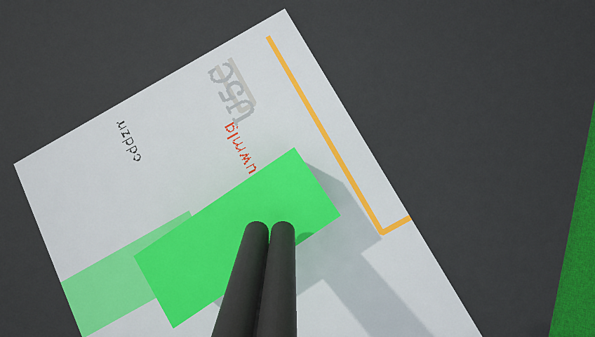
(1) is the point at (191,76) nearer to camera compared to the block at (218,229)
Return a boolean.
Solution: false
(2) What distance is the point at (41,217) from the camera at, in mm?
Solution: approximately 215 millimeters
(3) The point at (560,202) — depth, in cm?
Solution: approximately 18.7 centimeters
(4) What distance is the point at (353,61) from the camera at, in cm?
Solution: approximately 21.0 centimeters
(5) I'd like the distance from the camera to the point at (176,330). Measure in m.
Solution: approximately 0.198 meters
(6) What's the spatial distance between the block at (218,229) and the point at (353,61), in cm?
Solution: approximately 14.9 centimeters
